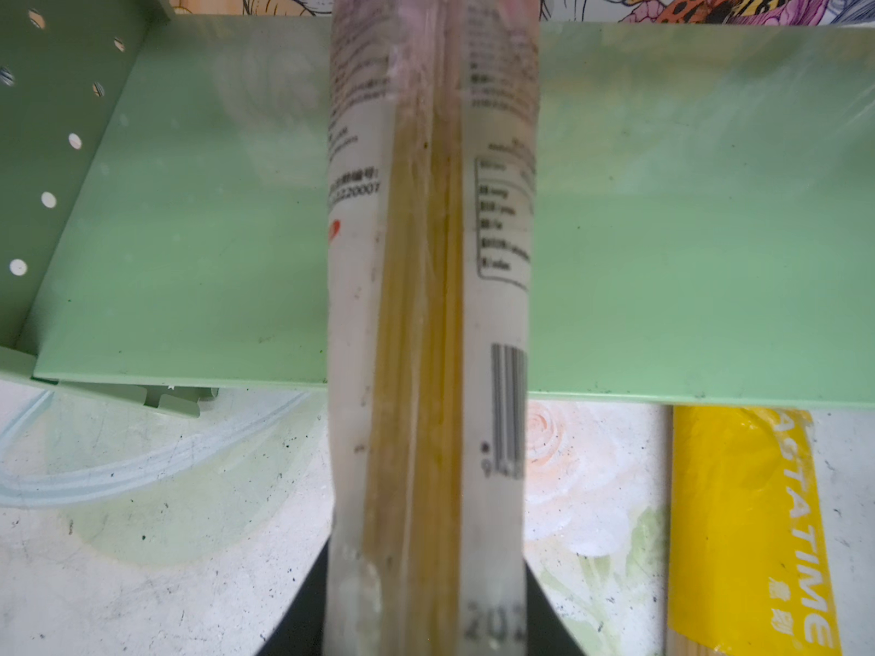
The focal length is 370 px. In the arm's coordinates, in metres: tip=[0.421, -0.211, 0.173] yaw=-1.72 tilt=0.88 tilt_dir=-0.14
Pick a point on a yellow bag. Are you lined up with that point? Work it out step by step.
Yellow bag: at (752, 599)
Where the gripper would land, going straight down: (418, 521)
Gap right in the image: about 0.174 m
Gap up in the image: about -0.042 m
Image right, in the arm's axes = (cos(yaw), sin(yaw)) = (cos(-1.72), sin(-1.72)) = (-0.149, -0.989)
Image up, in the arm's axes = (-sin(yaw), cos(yaw)) = (0.989, -0.149)
Move = gap right * image right + gap up * image up = 0.174 * (-0.149, -0.989) + (-0.042) * (0.989, -0.149) = (-0.067, -0.166) m
Target = tip + move = (0.421, -0.211) + (-0.067, -0.166) = (0.354, -0.377) m
Distance to move = sqrt((-0.067)^2 + (-0.166)^2) = 0.179 m
Lined up (within 0.02 m)? 0.179 >= 0.02, so no
